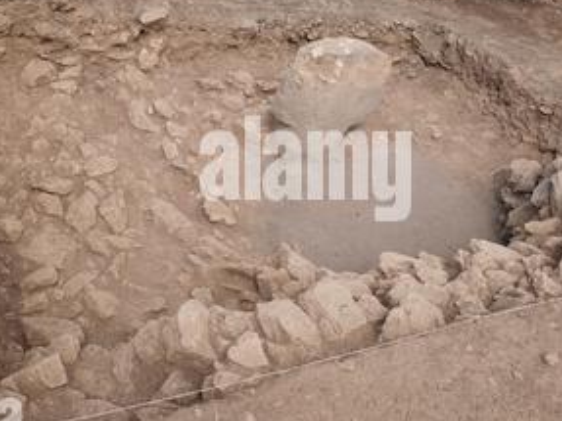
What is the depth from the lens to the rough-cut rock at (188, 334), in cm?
343.6
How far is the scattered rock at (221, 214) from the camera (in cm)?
504.7
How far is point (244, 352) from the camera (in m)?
3.248
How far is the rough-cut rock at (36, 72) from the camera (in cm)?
555.1
